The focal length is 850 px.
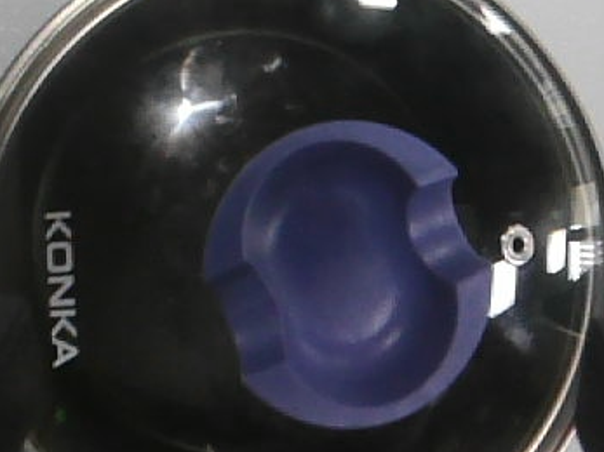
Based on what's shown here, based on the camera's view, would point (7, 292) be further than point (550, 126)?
No

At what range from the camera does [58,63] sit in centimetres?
20.9

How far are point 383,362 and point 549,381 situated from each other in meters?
0.079

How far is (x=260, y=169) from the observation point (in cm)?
17.2

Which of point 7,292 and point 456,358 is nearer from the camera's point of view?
point 456,358

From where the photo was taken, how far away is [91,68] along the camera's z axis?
0.692 feet

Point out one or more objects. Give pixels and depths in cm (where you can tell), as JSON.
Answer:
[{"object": "knob", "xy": [352, 279], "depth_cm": 17.9}, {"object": "lid", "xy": [152, 190]}]

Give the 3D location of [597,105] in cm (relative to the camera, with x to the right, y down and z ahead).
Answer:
(11.7, -4.8, 33.4)

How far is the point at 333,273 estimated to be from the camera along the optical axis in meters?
0.178

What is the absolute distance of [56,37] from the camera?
0.210m

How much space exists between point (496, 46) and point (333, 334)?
0.328ft

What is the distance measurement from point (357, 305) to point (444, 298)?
1.9 cm

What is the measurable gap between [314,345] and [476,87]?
0.096 meters

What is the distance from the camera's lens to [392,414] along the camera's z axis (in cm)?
17.5

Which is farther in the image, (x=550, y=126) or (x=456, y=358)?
(x=550, y=126)

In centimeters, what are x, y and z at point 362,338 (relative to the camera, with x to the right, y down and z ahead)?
(1.3, 2.3, 17.8)

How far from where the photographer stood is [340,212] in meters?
0.179

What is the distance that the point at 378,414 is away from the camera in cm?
17.4
